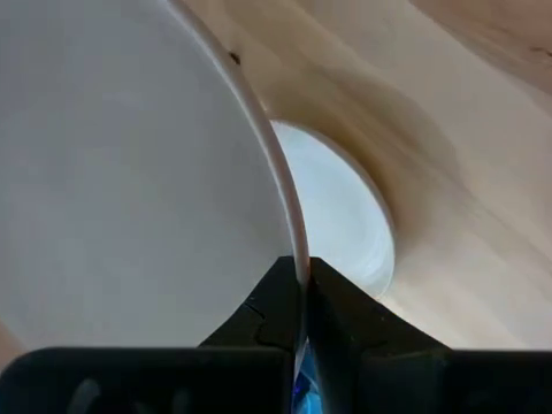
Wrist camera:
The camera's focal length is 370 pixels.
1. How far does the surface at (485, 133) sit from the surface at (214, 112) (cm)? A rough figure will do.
They're about 18 cm apart.
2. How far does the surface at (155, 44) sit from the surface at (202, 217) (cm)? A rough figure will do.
They're about 6 cm apart.
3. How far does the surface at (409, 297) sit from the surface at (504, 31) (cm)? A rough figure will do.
They're about 23 cm apart.
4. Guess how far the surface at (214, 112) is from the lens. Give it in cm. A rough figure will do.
Maybe 11 cm.
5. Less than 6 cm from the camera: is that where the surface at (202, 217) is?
no
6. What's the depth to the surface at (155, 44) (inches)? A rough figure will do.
Maybe 4 in.
